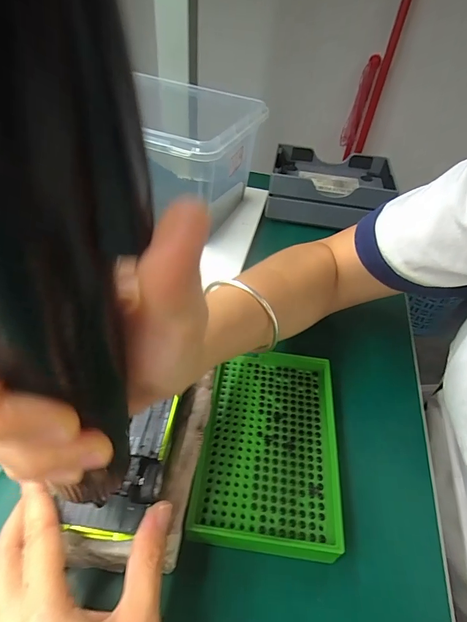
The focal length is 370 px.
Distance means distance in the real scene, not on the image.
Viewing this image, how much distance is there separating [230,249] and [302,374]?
190 mm

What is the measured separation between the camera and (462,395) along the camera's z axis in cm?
23.9

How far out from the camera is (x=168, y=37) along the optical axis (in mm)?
834

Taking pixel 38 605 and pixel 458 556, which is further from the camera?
pixel 458 556

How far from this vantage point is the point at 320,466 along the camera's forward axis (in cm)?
25.0

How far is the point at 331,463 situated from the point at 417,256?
0.500 ft

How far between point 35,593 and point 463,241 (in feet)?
0.936

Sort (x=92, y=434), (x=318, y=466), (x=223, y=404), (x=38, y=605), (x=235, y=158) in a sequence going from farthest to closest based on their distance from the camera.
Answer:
(x=235, y=158), (x=223, y=404), (x=318, y=466), (x=38, y=605), (x=92, y=434)

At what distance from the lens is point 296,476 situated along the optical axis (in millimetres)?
244

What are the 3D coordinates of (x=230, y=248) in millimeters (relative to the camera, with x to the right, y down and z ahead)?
(-3, -73, 434)

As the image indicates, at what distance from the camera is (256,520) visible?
224mm

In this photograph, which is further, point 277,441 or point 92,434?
point 277,441

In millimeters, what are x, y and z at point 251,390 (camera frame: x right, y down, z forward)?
(14, 62, 289)

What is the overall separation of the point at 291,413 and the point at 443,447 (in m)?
0.191

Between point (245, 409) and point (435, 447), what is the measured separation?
0.216 meters

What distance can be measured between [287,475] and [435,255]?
0.174 m

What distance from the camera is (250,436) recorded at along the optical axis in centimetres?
26.2

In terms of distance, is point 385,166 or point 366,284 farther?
point 385,166

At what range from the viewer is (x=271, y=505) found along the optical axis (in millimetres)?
230

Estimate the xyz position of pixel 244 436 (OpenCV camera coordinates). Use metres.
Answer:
(0.008, 0.089, 0.262)

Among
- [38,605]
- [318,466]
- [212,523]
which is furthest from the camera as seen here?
[318,466]

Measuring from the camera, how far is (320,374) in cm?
30.3

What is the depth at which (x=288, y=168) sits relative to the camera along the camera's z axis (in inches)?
20.25
